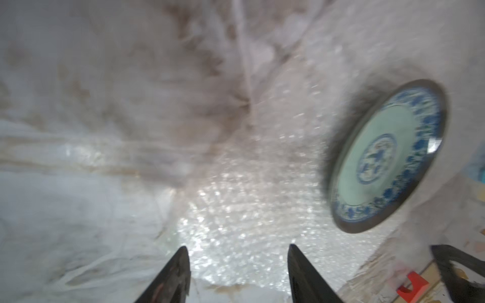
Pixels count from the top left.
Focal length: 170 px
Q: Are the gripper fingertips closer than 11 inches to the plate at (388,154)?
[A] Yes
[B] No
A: A
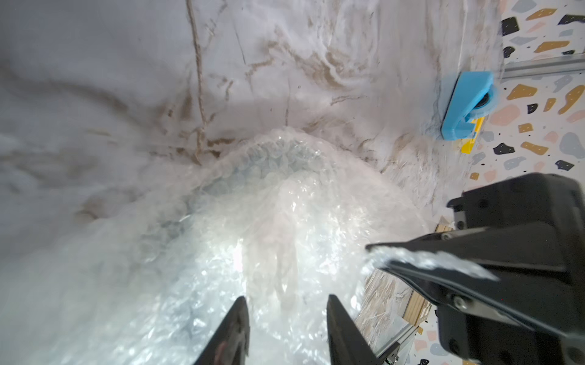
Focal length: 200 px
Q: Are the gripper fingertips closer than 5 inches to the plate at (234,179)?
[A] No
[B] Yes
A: B
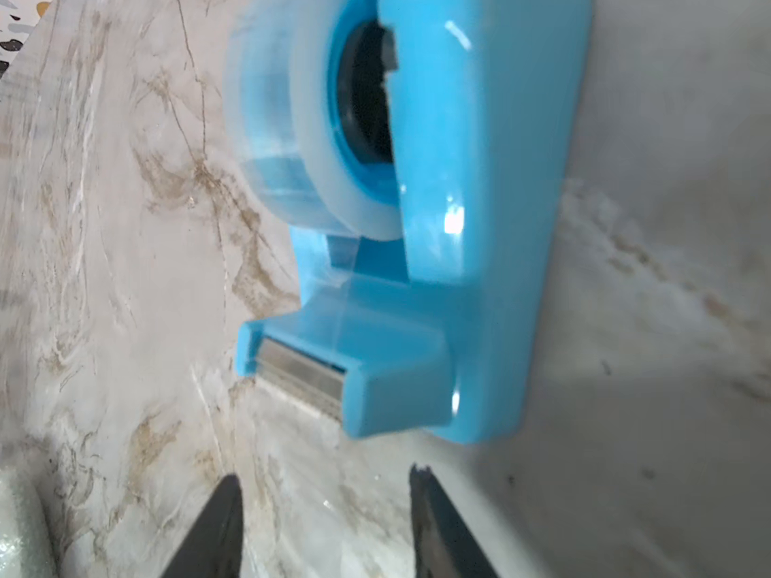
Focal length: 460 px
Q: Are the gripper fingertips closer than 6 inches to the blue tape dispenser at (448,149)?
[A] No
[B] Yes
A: B
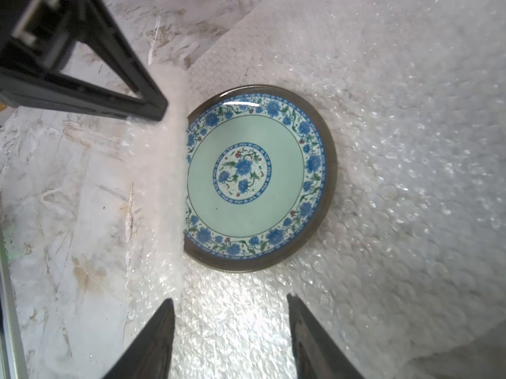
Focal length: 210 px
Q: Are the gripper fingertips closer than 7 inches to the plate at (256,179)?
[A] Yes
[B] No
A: A
